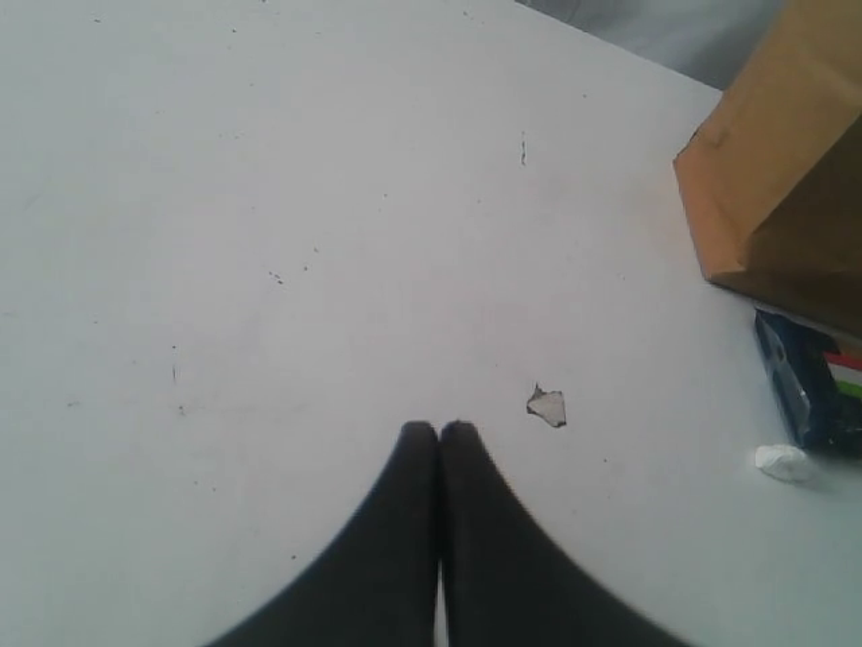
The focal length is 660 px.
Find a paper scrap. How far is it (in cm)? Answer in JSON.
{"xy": [546, 405], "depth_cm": 31.0}
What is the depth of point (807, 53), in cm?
38.7
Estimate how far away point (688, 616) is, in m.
0.261
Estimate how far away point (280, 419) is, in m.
0.255
